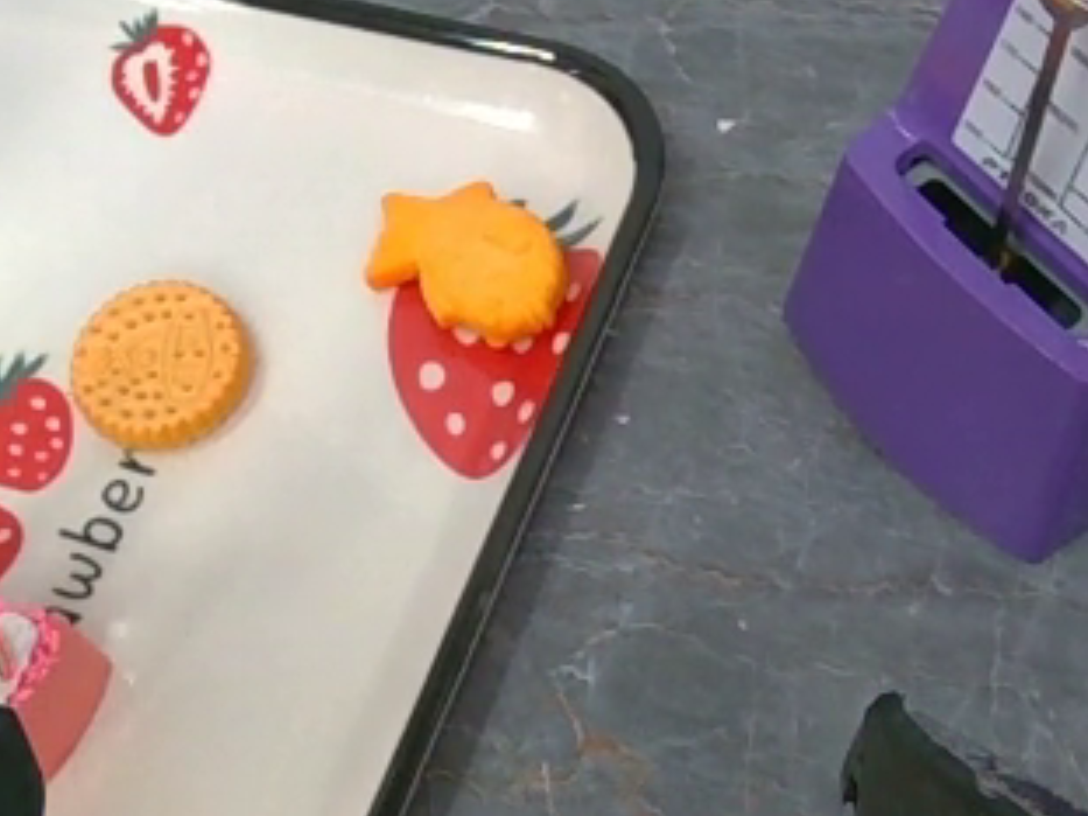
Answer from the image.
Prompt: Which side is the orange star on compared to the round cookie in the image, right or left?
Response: right

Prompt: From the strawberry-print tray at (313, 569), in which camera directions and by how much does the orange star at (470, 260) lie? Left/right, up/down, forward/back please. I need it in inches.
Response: right by 1.5 in, then up by 3.1 in, then forward by 0.4 in

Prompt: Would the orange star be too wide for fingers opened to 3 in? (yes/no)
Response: no

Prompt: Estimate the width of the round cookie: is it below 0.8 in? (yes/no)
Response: no

